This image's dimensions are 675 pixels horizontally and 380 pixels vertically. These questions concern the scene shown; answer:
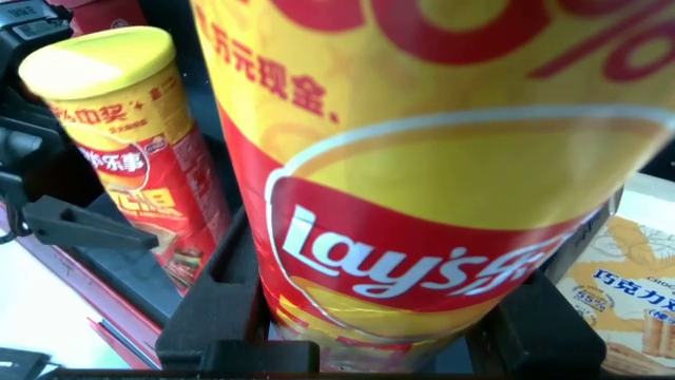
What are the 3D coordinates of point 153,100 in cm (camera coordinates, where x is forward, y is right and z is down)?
(20.2, -10.8, -5.2)

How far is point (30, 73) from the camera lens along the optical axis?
0.575ft

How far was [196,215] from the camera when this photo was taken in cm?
26.2

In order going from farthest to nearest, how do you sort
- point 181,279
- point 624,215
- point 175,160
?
point 181,279, point 175,160, point 624,215

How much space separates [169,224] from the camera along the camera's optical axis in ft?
0.836

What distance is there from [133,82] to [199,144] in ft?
0.212

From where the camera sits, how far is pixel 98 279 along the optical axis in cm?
36.2

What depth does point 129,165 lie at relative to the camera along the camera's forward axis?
214mm

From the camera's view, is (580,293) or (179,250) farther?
(179,250)

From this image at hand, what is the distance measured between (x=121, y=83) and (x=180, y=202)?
3.61 inches

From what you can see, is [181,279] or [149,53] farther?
[181,279]

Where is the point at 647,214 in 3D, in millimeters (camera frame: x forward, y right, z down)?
(175, 159, 13)

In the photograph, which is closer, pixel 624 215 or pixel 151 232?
pixel 624 215

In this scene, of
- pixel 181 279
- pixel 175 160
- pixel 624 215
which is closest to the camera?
pixel 624 215

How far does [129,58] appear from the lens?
189 millimetres

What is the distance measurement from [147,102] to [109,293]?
0.827 feet

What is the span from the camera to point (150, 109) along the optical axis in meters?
0.203

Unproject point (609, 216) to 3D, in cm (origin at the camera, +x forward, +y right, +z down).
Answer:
(17.9, 14.3, 1.5)

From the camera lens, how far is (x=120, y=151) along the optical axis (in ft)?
0.679

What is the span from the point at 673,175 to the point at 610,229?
168mm

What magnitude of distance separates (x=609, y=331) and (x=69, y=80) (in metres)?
0.349

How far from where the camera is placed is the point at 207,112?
57.1cm

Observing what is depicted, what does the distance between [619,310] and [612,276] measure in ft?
0.097
